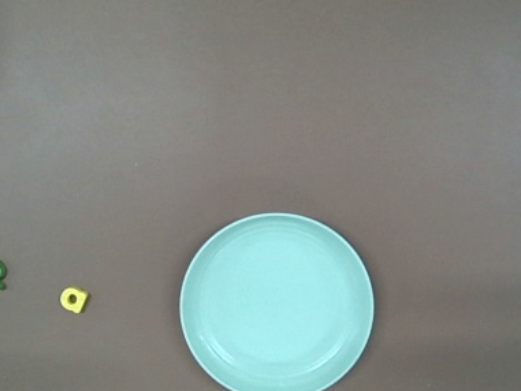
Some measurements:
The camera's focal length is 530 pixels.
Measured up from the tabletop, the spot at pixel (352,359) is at 2.3cm.
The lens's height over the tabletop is 55.3cm.
